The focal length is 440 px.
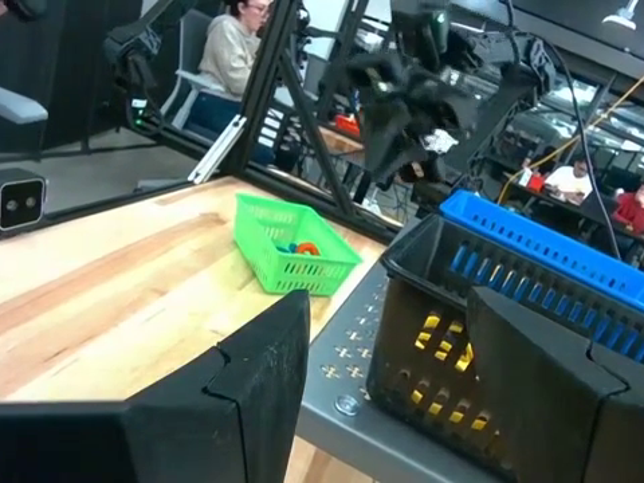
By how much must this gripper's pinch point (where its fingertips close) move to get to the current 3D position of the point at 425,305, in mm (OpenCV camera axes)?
(12, 1, 23)

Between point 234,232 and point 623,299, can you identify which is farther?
point 234,232

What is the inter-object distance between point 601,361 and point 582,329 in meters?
0.163

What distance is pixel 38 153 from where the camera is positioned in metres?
2.435

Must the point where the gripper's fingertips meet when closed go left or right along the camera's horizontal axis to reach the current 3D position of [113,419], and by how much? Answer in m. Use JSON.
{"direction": "left", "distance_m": 0.036}

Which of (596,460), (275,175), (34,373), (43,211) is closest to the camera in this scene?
(596,460)

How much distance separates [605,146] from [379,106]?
4.555 meters

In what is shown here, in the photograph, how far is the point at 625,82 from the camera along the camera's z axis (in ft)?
12.682

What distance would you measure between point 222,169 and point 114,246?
36.1 cm

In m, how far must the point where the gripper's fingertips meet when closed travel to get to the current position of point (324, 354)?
0.078

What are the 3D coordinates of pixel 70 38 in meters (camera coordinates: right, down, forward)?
(-1.249, -1.015, 2.264)

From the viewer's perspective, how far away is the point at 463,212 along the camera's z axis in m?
0.313

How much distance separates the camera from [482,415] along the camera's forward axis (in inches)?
5.38

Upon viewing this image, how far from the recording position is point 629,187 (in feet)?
13.176

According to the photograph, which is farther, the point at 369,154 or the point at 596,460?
the point at 369,154

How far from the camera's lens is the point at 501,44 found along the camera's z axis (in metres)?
0.575

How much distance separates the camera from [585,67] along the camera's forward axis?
3.980m

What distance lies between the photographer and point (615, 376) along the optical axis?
0.201 ft

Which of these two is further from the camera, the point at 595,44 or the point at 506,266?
the point at 595,44

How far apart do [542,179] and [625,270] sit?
4446 millimetres

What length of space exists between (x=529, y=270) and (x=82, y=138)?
118.33 inches

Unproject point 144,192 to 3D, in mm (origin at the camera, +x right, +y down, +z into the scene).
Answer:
(-233, -65, 595)

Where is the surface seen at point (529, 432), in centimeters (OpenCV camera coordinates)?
(3.9, 3.6, 7.8)

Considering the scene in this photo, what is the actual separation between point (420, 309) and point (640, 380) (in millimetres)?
75

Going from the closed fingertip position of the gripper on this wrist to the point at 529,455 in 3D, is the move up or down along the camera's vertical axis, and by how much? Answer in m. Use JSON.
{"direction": "down", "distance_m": 0.022}

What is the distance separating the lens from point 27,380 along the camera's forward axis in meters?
0.287

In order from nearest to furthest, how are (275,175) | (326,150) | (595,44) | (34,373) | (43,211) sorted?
(34,373) → (43,211) → (326,150) → (275,175) → (595,44)
